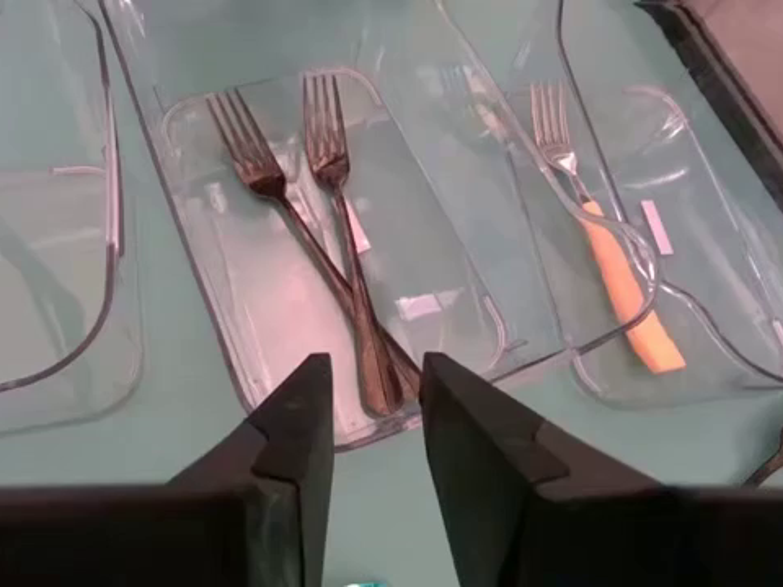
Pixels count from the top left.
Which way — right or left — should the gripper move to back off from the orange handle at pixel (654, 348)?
left
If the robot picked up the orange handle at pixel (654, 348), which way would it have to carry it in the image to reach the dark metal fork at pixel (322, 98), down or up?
up
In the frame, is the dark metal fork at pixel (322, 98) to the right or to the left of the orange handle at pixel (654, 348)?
left
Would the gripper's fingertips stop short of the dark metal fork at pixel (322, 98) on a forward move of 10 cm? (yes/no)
yes
